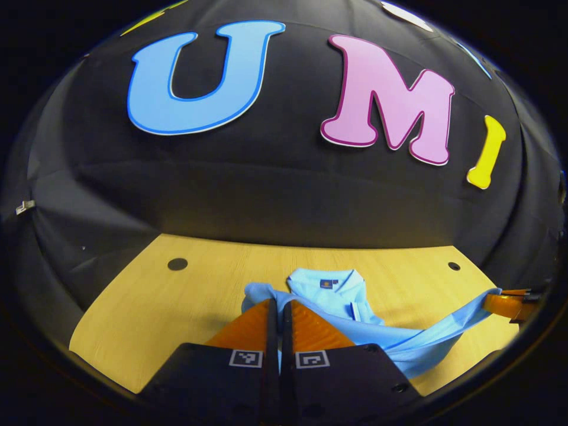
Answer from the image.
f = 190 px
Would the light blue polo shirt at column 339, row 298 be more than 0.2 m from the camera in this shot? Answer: yes
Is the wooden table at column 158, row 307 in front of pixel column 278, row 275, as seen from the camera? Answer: yes
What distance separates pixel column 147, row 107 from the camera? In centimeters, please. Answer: roughly 24.5 cm
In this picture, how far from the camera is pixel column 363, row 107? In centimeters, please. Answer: roughly 27.9 cm
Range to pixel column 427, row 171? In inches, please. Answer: roughly 13.6 in
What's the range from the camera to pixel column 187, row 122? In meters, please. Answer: roughly 0.282 m
